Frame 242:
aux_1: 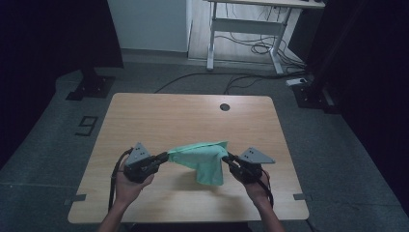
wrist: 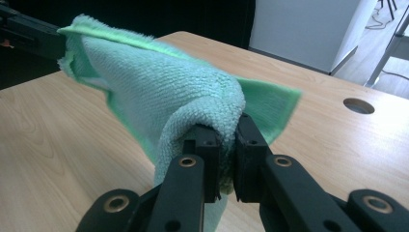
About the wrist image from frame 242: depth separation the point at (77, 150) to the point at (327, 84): 142 mm.
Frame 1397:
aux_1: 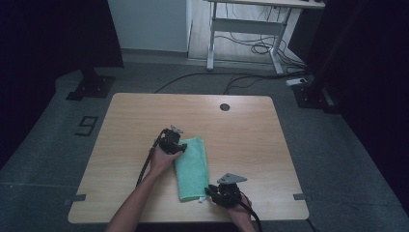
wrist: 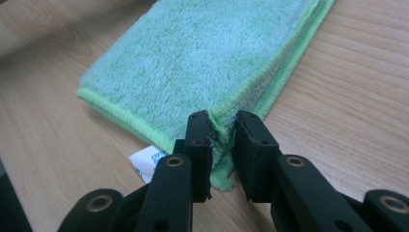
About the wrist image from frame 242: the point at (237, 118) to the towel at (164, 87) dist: 35 mm.
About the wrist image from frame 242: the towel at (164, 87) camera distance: 95 mm.
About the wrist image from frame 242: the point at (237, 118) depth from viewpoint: 88 mm.
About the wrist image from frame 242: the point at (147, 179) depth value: 261 mm.
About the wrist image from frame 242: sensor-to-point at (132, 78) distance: 112 mm.
